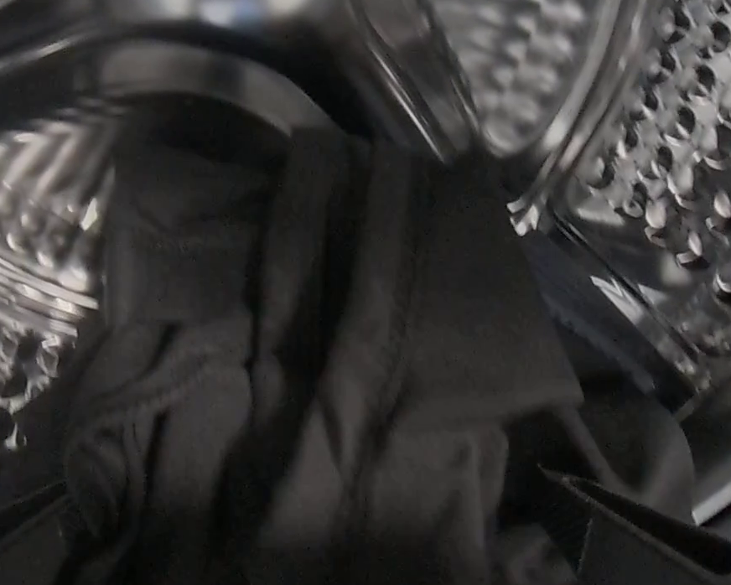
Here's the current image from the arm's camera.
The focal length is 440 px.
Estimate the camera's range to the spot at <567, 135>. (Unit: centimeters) It's roughly 28.5 cm from the lens.
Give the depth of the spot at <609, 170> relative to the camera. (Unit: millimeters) The camera is 263 mm from the spot at <609, 170>.
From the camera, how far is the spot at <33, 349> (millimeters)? About 220 mm from the camera.
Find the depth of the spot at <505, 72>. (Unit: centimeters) Roughly 25.0 cm from the viewpoint.
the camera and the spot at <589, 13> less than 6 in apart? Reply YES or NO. NO
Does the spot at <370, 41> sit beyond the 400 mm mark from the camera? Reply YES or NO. NO
